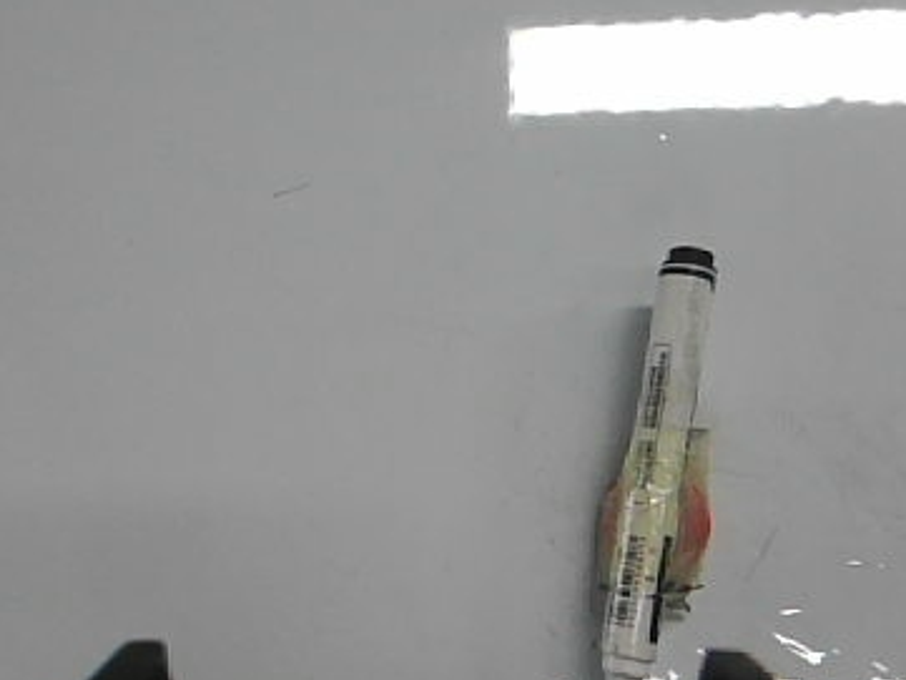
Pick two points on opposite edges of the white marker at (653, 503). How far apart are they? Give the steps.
Actual size ≈ 1.6 cm
Edge pixels: (618, 498), (680, 507)
Size in the image = √((680 - 618)² + (507 - 498)²) = 63 px
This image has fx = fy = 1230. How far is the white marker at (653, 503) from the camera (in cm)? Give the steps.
Depth = focal length · actual size / size in the image = 1230 · 1.6 / 63 = 31.2 cm
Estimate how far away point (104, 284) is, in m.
0.361
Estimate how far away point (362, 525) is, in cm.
34.8
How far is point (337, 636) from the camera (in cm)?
34.2
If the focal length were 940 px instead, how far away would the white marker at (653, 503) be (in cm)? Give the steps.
Depth = focal length · actual size / size in the image = 940 · 1.6 / 63 = 23.9 cm
